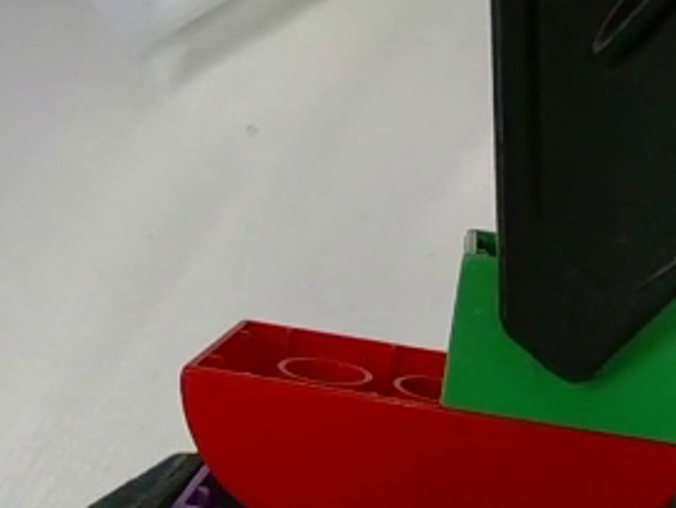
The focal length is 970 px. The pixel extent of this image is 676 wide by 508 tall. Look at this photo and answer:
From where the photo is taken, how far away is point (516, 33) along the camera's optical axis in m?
0.092

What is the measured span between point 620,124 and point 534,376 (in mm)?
32

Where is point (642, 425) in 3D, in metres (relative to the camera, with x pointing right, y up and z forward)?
(0.035, -0.020, 0.108)

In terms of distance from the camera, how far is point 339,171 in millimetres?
349

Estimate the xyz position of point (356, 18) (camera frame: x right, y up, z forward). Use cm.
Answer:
(0.8, 8.6, 37.1)

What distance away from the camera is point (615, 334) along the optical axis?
10.3 cm

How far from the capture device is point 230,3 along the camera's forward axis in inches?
15.25

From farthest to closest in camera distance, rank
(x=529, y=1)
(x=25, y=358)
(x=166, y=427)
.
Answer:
1. (x=25, y=358)
2. (x=166, y=427)
3. (x=529, y=1)

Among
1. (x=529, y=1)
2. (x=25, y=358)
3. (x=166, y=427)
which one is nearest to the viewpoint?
(x=529, y=1)

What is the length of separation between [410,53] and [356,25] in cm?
2.5

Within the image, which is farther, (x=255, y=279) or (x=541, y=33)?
(x=255, y=279)

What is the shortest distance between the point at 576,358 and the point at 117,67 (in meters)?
0.315

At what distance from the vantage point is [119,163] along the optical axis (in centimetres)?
37.2

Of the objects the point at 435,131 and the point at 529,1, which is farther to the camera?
the point at 435,131

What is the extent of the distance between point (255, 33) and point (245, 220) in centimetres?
7.6

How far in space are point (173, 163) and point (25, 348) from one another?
0.278 ft

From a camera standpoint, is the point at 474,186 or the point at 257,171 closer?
the point at 474,186

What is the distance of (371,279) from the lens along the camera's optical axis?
331 millimetres

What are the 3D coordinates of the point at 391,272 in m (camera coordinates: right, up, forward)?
(0.018, -0.007, 0.330)

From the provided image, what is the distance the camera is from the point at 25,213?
0.374m

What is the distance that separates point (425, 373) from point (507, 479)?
2.5 centimetres

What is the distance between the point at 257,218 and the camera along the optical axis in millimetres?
350

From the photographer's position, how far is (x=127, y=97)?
38.3cm
